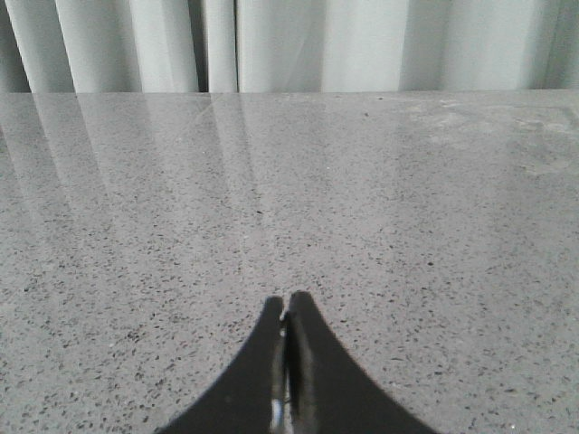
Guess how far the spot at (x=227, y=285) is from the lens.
I'd say 0.254 m.
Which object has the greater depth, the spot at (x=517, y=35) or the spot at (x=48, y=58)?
The spot at (x=48, y=58) is farther.
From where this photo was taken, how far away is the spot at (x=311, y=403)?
Around 0.068 m.
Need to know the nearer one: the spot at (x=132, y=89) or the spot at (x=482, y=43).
The spot at (x=482, y=43), I think.
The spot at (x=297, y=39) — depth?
The camera is 0.624 m from the spot at (x=297, y=39).
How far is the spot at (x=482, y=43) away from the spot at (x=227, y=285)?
0.519 m
